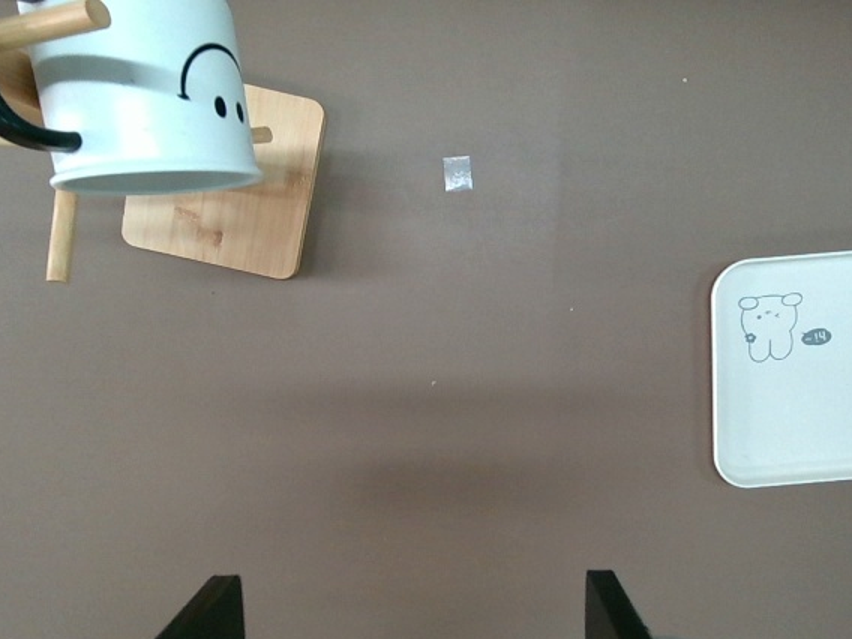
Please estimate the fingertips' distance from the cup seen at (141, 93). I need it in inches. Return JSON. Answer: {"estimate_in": 8.9}
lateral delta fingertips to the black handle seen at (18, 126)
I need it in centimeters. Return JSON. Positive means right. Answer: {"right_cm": -15.6}
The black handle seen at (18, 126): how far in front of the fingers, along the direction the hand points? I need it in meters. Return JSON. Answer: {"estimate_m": 0.068}
